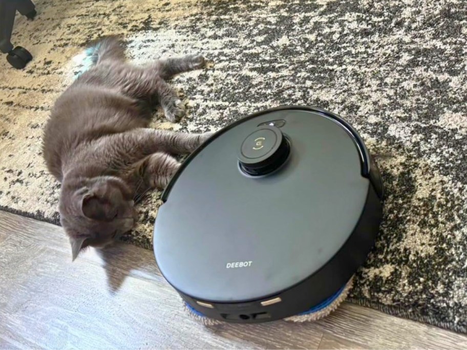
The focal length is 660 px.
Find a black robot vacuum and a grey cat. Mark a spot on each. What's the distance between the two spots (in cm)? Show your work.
Black robot vacuum: at (269, 217), depth ≈ 95.7 cm
Grey cat: at (113, 143), depth ≈ 123.0 cm
Offset across the image ≈ 29.9 cm
Depth offset = 123.0 - 95.7 = 27.3 cm
Distance = √(offset across the image² + depth offset²) = √(29.9² + 27.3²) = 40.5 cm
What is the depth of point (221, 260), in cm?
95.1
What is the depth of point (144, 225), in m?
1.158
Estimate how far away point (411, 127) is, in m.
1.079
